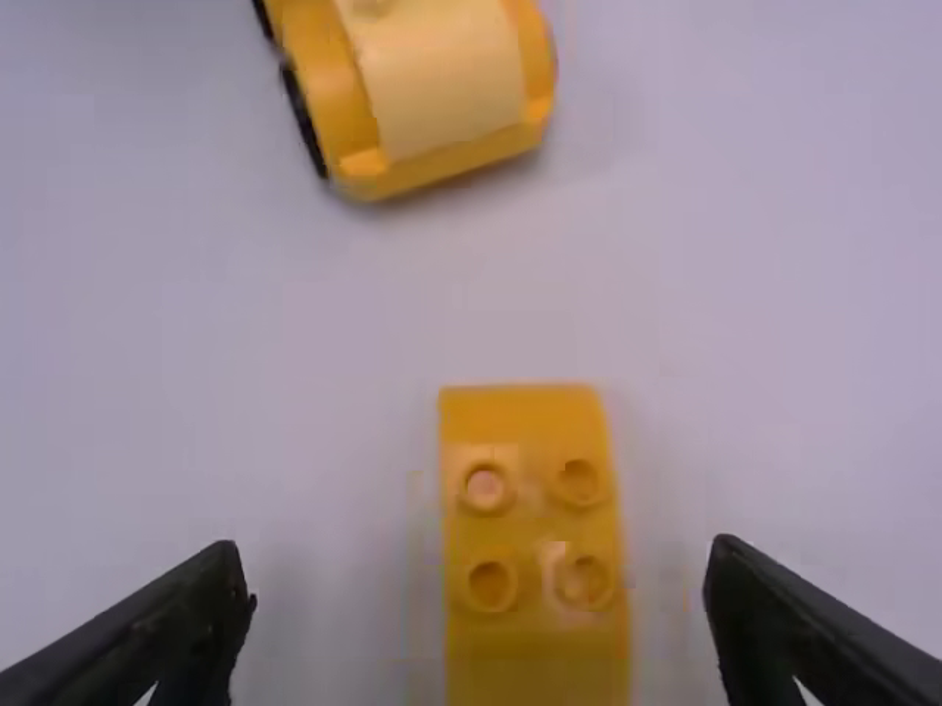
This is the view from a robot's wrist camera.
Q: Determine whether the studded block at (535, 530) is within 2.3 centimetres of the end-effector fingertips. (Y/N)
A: Y
